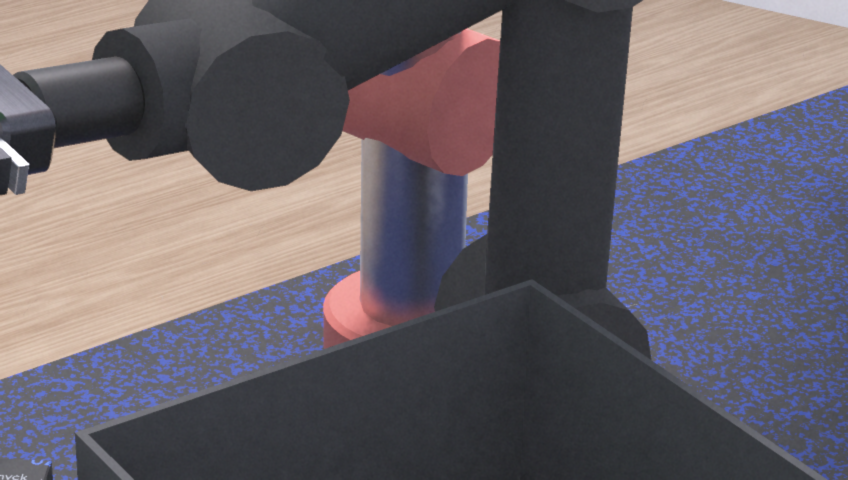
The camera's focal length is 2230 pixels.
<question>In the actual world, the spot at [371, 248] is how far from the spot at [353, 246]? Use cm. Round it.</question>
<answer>158 centimeters</answer>
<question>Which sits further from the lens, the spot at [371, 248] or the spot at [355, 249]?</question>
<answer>The spot at [355, 249]</answer>
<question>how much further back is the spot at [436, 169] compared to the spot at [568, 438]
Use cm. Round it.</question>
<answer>24 centimeters</answer>
